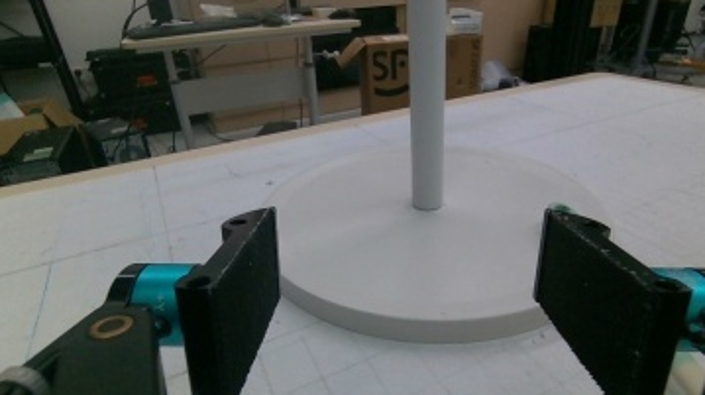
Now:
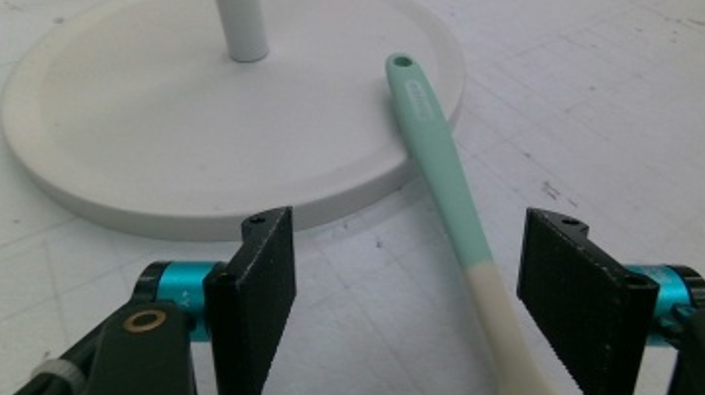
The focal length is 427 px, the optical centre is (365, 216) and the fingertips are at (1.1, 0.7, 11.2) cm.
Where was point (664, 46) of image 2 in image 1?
out of view
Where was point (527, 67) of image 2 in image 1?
[657, 214]
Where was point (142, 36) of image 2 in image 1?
[341, 192]
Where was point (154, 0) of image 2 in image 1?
[343, 168]
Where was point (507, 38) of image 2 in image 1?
[629, 192]
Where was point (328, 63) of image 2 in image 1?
[492, 212]
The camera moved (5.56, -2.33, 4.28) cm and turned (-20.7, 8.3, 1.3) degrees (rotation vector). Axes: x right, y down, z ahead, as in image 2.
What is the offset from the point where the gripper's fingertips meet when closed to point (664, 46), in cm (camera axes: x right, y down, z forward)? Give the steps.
Same point in image 1: out of view, so can't triangulate
Depth by eye ≈ 24.7 cm
Right of the camera ≈ 17.5 cm
Down from the camera ≈ -10.0 cm
From the fingertips = (right, down, depth) - fingertips = (17.5, -10.0, 24.7) - (1.1, 0.7, 11.2) = (16.4, -10.7, 13.5) cm
Would the fingertips close on that exact spot? no
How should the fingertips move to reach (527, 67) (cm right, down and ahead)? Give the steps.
Same point in image 1: (657, 214)
Lens distortion: small
Without the rotation = (657, 214) rotated by (20.7, -8.3, -1.3) degrees = (588, 53)
Parallax in x = 588 - 527 = 61 px
Pixels from centre = 588 - 365 = 223 px
Depth = (focal length * move right - pixels from centre * move ahead) / parallax = (427 * 5.56 - 223 * 4.28) / 61 = (2374.12 - 954.44) / 61 = 1419.68 / 61 = 23.3 cm
Right of the camera = (x - centre x) * depth / focal length = (527 - 365) * 23.3 / 427 = 8.8 cm
Down from the camera = (y - centre y) * depth / focal length = (67 - 216) * 23.3 / 427 = -8.1 cm
From the fingertips = (right, down, depth) - fingertips = (8.8, -8.1, 23.3) - (1.1, 0.7, 11.2) = (7.7, -8.8, 12.1) cm
Would the fingertips close on that exact spot? no
